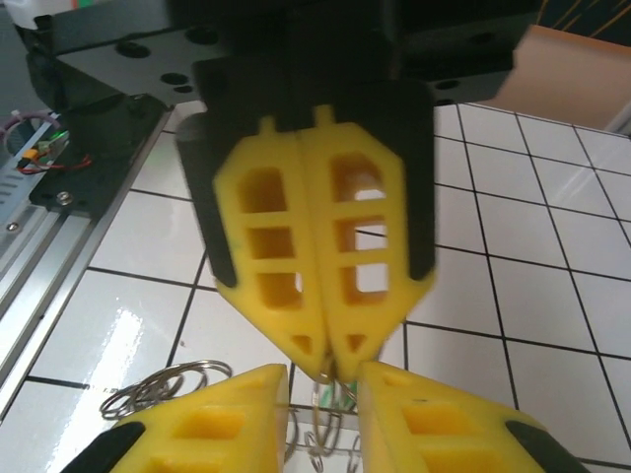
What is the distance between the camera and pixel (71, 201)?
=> Its depth is about 379mm.
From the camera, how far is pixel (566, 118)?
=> 681mm, roughly.
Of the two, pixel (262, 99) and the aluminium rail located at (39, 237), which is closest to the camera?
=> It looks like pixel (262, 99) is nearer.
